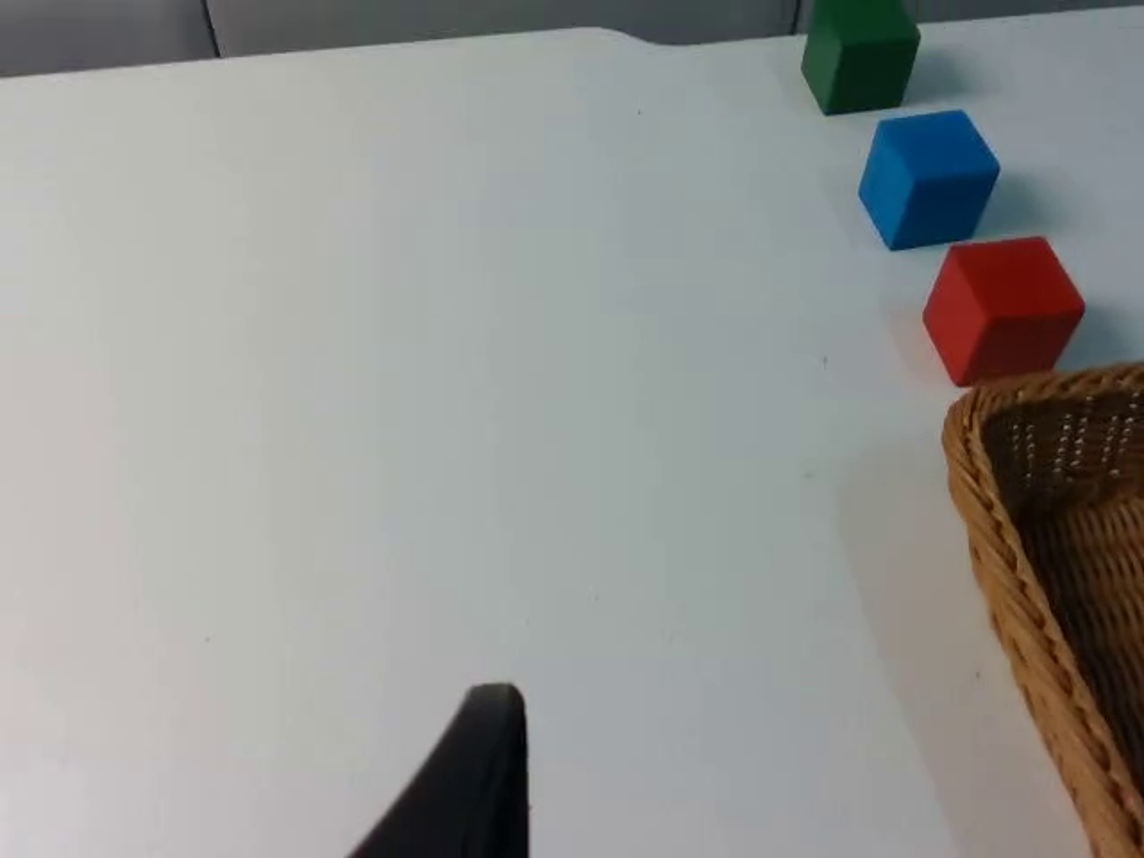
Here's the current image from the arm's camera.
To fit around the blue cube, the fingers should spread 3 in.
The blue cube has a depth from the camera of 22 in.
